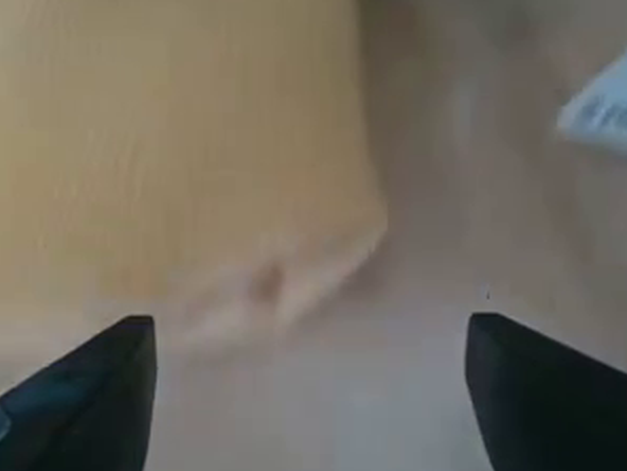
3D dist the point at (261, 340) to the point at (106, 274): 1.5 inches
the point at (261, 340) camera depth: 5.3 inches
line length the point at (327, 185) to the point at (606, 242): 2.2 inches
